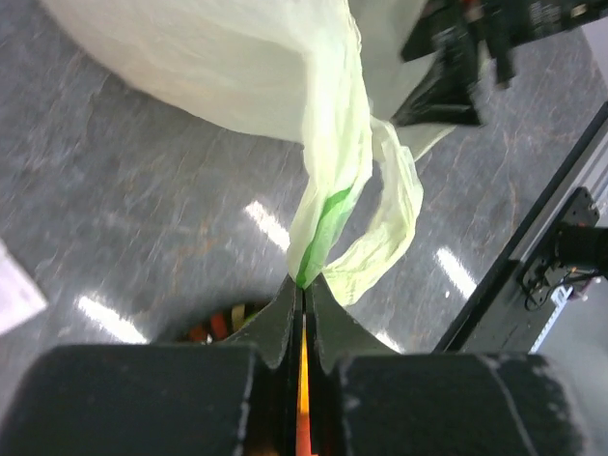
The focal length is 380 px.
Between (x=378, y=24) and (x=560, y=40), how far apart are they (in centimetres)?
35.1

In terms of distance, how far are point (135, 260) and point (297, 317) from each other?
0.267 metres

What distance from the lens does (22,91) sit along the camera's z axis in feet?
0.939

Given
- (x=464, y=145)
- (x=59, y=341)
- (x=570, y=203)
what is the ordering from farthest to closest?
(x=570, y=203)
(x=464, y=145)
(x=59, y=341)

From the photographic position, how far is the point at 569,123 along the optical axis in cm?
57.2

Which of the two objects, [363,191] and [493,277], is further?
[493,277]

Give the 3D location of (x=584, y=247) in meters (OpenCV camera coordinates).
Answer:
(0.387, 0.027, 0.511)

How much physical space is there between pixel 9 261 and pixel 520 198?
58.7cm

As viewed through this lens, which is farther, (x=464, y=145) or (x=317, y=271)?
(x=464, y=145)

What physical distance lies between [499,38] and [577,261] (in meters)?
0.417

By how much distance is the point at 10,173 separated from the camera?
0.936 feet

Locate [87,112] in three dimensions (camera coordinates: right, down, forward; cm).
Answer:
(-17.4, -9.3, 30.4)

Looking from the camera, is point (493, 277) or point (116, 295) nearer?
point (116, 295)

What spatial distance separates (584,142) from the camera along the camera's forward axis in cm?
59.1

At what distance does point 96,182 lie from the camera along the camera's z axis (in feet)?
1.015

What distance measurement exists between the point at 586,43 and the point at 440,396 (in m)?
0.756

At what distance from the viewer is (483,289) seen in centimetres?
51.1

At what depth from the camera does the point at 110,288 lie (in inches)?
12.51

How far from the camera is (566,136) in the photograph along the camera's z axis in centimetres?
57.0

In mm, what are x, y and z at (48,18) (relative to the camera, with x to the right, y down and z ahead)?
(-195, -160, 291)

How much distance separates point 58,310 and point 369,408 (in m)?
0.343

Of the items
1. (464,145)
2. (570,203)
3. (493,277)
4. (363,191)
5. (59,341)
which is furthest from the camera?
(570,203)

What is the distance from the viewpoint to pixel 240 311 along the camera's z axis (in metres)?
0.341
